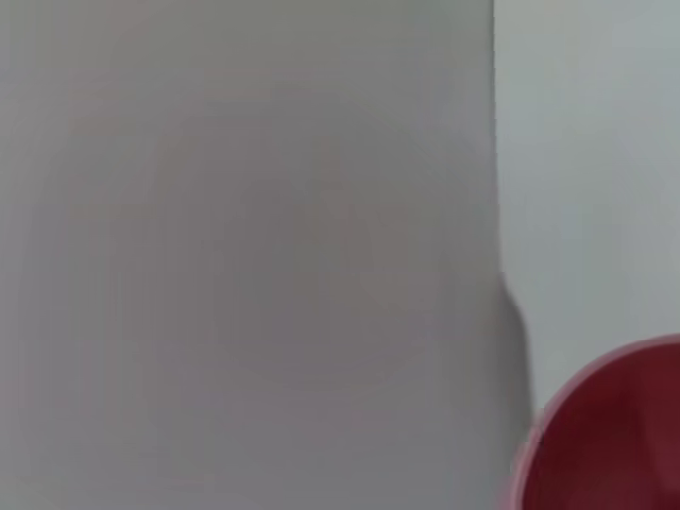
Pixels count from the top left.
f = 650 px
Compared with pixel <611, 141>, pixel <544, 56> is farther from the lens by 0.08 m.
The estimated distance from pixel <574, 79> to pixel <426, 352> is 0.22 m.
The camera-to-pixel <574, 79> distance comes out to 0.46 m.
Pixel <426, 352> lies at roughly 0.48 m from the camera.
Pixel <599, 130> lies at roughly 0.42 m from the camera.
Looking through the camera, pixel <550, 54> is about 0.49 m away.
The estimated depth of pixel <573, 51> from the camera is 0.47 m.
